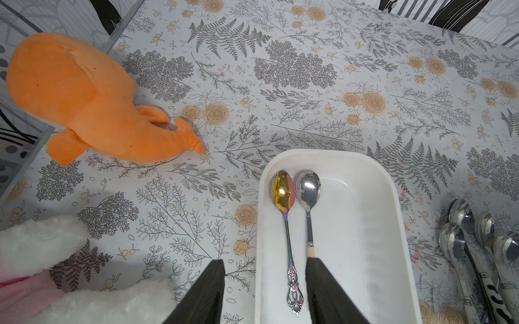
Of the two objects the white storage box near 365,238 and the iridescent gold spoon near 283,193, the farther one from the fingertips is the white storage box.
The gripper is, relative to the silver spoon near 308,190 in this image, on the left.
